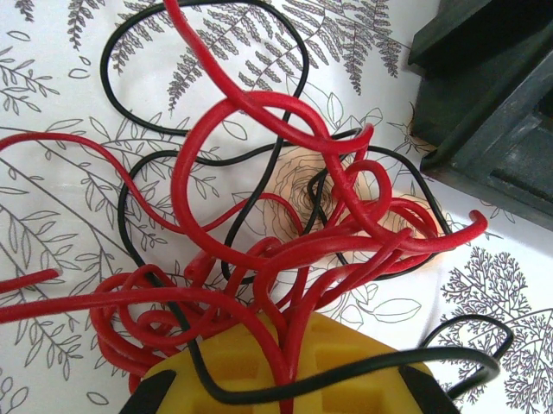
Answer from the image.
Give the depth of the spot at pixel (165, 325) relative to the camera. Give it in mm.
It's roughly 88 millimetres from the lens.

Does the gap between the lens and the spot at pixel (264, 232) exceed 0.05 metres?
yes

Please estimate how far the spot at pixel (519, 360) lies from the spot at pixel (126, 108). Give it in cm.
roughly 17.4 centimetres

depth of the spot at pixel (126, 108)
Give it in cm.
Roughly 9.7 centimetres from the viewpoint.

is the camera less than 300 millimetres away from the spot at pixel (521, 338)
yes

